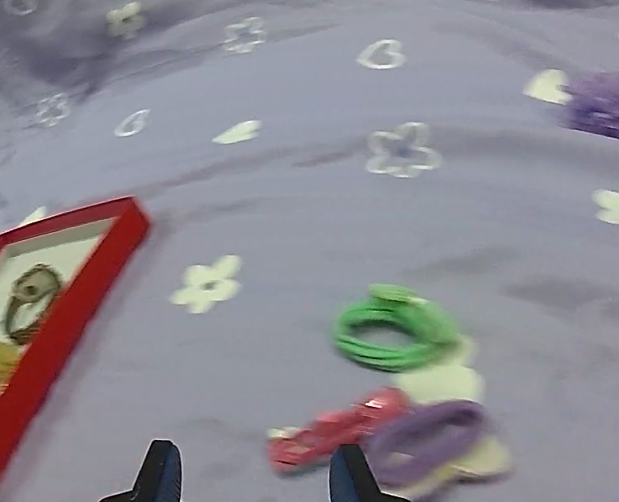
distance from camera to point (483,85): 0.35 metres
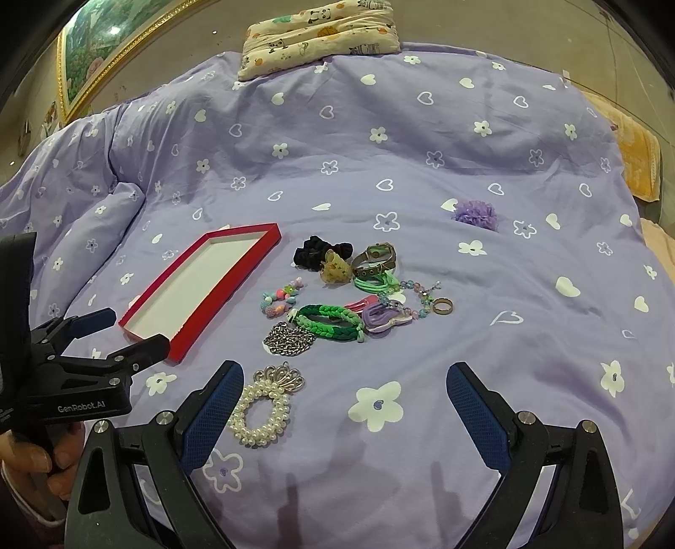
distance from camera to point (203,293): 0.38 metres
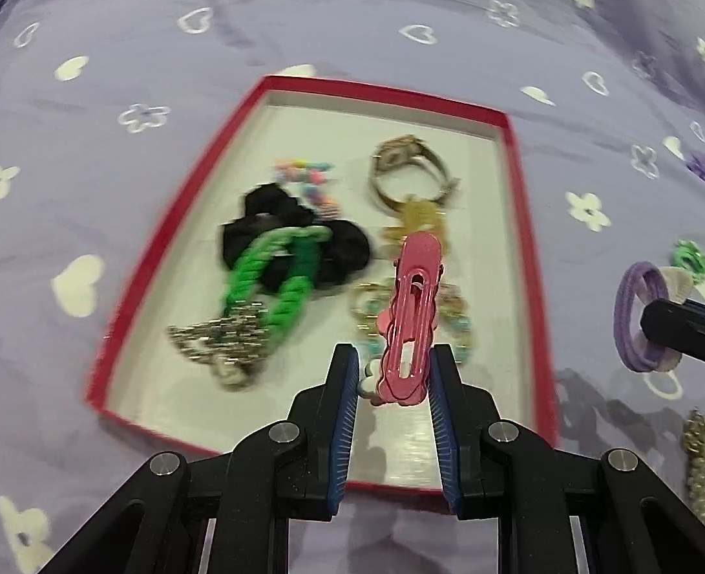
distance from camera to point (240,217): 0.25 metres
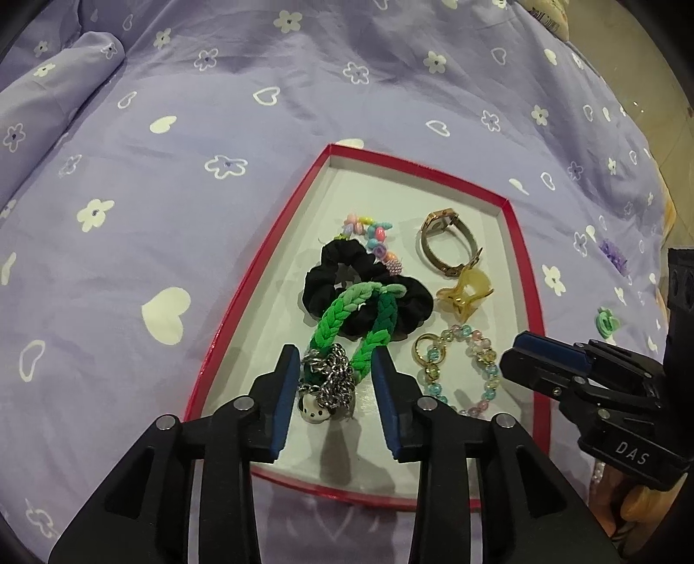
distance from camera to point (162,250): 0.17 metres
